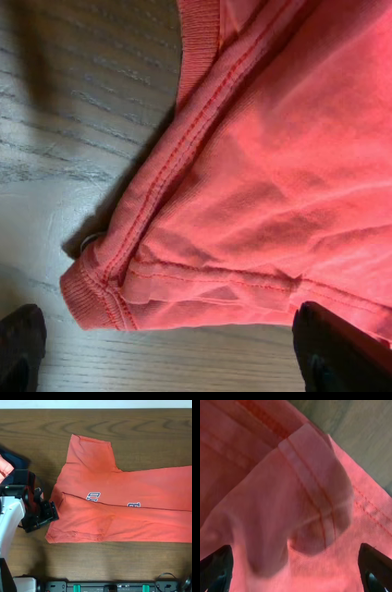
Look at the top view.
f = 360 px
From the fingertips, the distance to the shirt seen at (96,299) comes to 60 millimetres.
